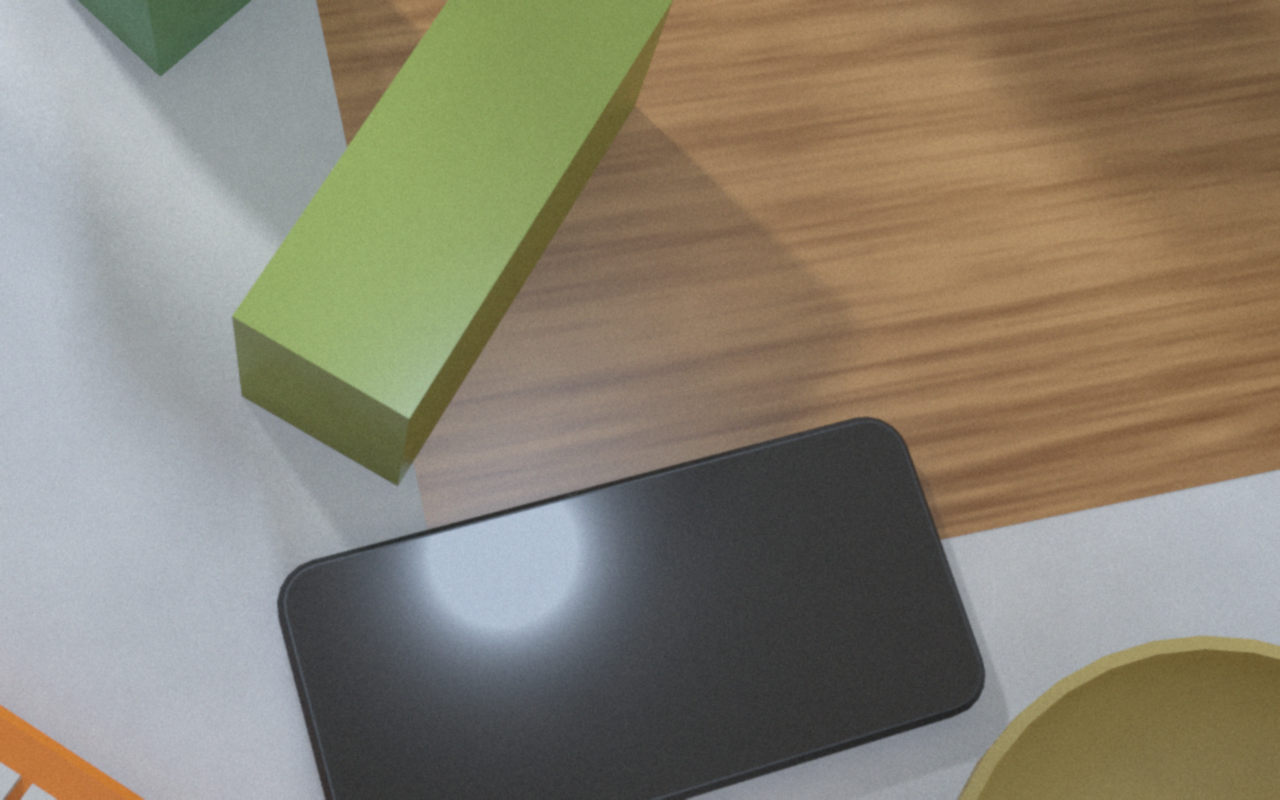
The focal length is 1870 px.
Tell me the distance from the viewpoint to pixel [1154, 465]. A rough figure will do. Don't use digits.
forty-six centimetres
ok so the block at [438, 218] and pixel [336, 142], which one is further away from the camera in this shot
pixel [336, 142]
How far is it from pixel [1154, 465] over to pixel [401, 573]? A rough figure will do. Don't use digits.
nineteen centimetres
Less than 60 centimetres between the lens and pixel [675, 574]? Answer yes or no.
yes
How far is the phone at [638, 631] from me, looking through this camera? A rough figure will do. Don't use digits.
forty-two centimetres
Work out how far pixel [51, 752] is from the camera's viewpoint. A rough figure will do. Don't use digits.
thirty-nine centimetres
